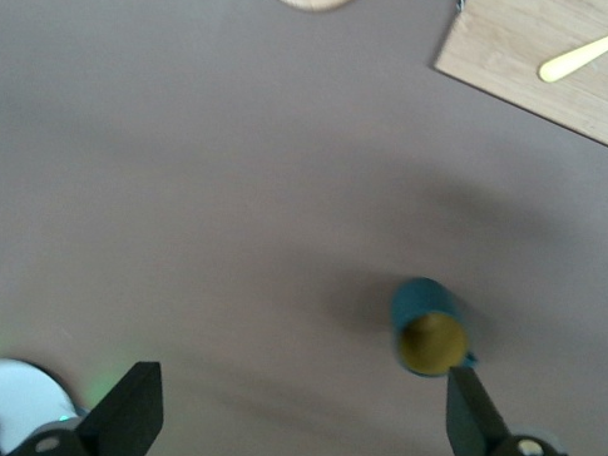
[request] what is distance between the cup at column 430, row 328 and point column 100, row 277
A. 16.6 inches
B. 9.1 inches
C. 54.5 inches
D. 30.1 inches
[reply] A
[request] If I'm looking through this camera, how far away is the cup at column 430, row 328?
A. 23.0 inches
B. 48.0 inches
[reply] A
[request] Camera distance of point column 30, row 283?
A. 25.7 inches
B. 11.8 inches
[reply] A
[request] Estimate how far point column 567, row 282 lies from point column 554, row 407 in the physical scene.
A. 14.2 inches
B. 7.2 inches
C. 27.8 inches
D. 3.7 inches
[reply] B
[request] What's the camera depth reading for point column 440, row 233?
A. 11.8 inches
B. 23.0 inches
[reply] B
[request] Find the depth of point column 554, row 407.
A. 36.1 inches
B. 25.2 inches
[reply] B
[request] At what distance from the camera does point column 360, row 258 appear?
A. 49.2 inches
B. 23.7 inches
C. 11.4 inches
D. 102.3 inches
[reply] B
